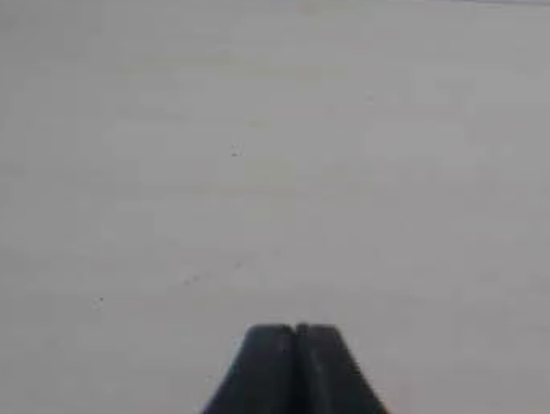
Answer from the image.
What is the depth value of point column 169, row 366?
0.335 m.

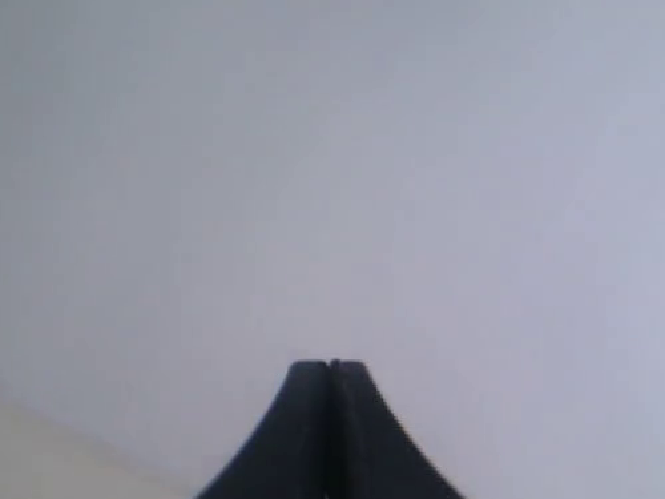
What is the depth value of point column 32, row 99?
0.596 m.

